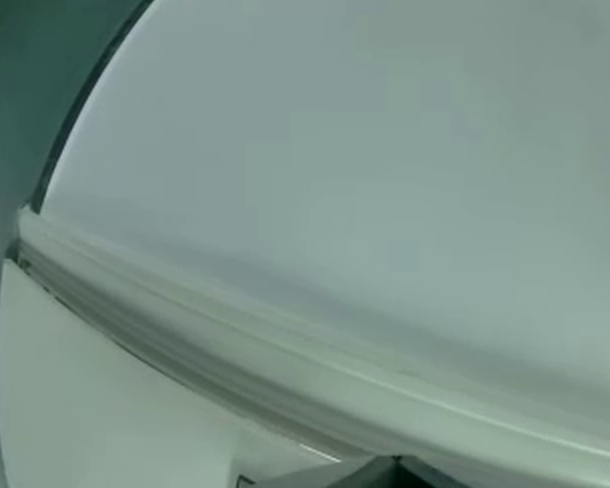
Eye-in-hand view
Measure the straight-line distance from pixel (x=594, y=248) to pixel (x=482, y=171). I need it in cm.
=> 15.8 cm
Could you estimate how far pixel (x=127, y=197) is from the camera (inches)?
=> 20.4 in
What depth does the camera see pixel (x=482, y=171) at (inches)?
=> 12.2 in
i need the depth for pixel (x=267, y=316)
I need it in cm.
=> 35.4 cm
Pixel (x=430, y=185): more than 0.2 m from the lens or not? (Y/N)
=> Y
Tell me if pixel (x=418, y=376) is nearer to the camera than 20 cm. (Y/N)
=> N
